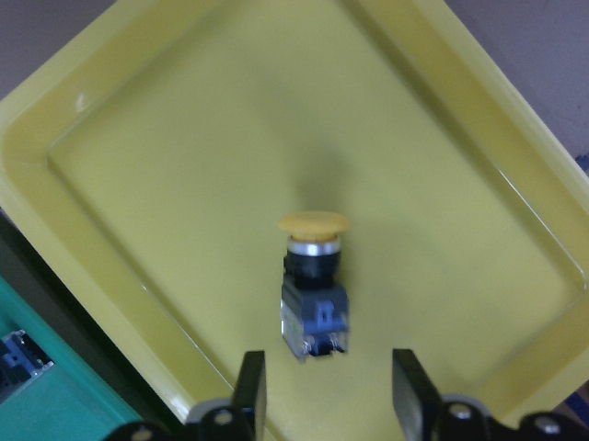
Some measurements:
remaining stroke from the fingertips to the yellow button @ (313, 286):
8 cm
